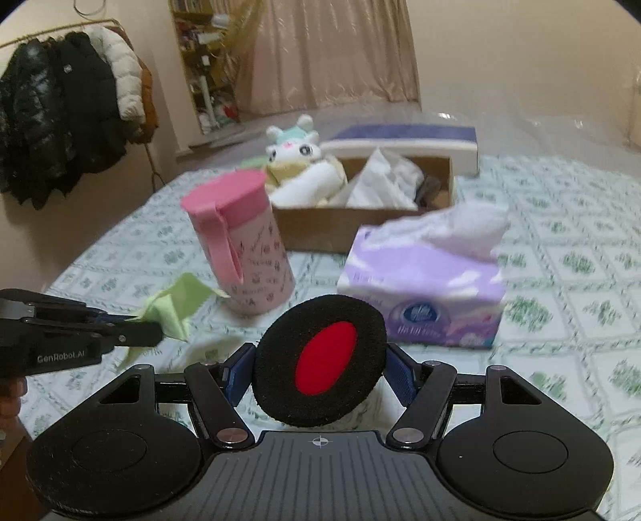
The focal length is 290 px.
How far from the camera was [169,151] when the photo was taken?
1628 millimetres

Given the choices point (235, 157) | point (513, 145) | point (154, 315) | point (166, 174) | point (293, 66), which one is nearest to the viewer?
point (154, 315)

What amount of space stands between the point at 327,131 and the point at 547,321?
3.336 feet

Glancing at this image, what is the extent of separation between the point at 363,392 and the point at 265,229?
0.673 feet

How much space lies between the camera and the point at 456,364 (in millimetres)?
218

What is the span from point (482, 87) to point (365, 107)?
794 millimetres

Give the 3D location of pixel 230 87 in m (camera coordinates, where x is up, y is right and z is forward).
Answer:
(1.514, -0.716, 1.972)

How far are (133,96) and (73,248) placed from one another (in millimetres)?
774

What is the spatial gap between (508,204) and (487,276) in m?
0.285

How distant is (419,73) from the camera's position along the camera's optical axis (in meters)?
1.068

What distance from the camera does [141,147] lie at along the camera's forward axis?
1390 mm

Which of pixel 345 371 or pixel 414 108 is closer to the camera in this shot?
pixel 345 371

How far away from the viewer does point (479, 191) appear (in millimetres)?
450

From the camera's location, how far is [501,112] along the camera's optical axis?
1.040m

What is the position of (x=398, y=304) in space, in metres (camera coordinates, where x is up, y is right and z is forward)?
(-0.021, 0.061, 0.226)

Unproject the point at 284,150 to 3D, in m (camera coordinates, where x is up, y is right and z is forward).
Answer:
(0.264, -0.073, 0.580)

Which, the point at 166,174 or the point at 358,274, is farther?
the point at 166,174

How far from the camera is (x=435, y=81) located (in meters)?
1.071

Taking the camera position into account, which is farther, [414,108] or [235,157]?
[414,108]

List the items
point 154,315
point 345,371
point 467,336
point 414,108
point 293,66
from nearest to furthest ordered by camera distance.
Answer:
point 345,371 → point 154,315 → point 467,336 → point 414,108 → point 293,66

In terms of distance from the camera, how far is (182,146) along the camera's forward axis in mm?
1671

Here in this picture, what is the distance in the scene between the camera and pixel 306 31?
1.594m

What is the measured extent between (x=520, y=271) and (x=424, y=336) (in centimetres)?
16.0
